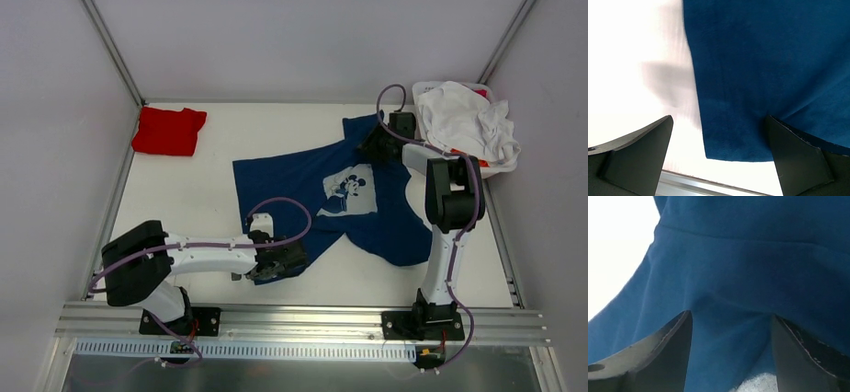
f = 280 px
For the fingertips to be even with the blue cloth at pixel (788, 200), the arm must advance 30 mm.
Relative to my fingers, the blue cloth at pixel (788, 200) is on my right.
